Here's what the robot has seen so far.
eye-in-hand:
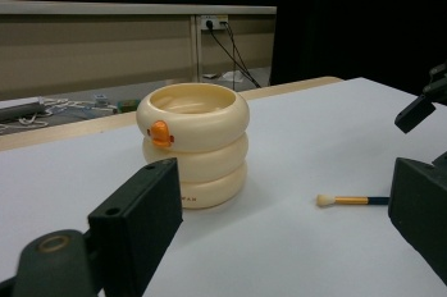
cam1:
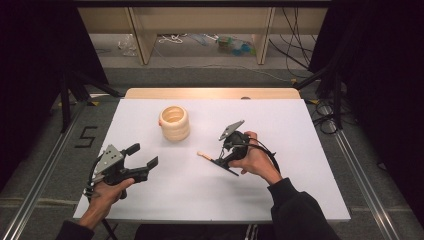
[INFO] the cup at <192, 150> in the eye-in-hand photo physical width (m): 0.095
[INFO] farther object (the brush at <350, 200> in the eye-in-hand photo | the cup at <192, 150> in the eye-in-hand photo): brush
